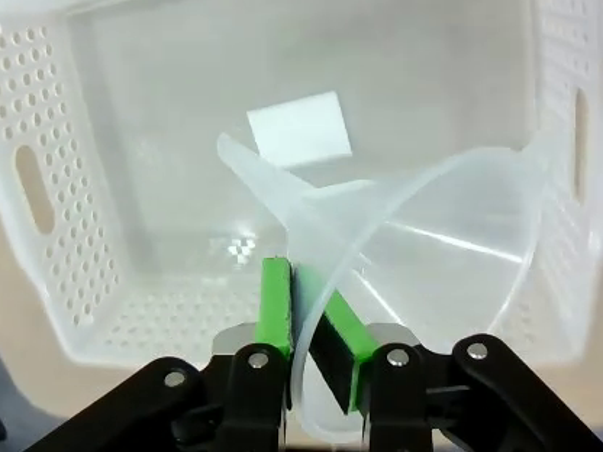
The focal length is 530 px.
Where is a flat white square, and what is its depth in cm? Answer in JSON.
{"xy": [299, 126], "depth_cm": 28.2}
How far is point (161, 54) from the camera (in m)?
0.284
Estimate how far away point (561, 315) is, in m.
0.235
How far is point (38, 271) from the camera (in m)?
0.266
